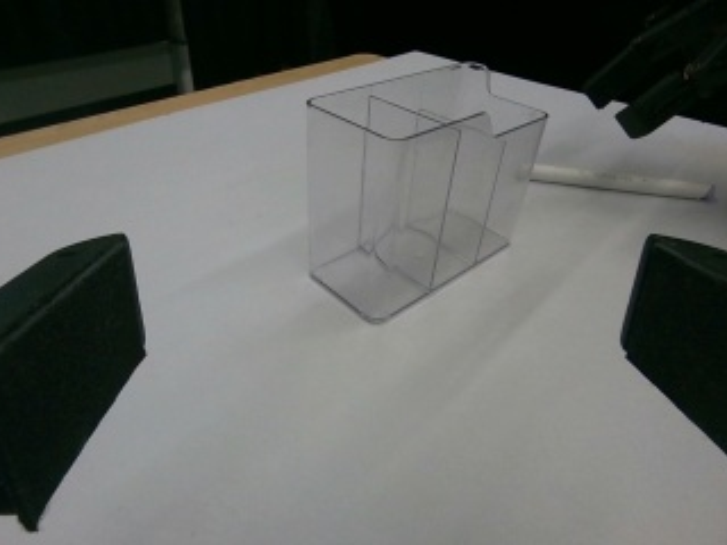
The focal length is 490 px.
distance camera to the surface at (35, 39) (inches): 58.5
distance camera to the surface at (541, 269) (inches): 12.2
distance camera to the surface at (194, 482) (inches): 7.3
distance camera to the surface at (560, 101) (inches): 22.7
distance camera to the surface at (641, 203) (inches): 15.2
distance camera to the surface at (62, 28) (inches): 60.1
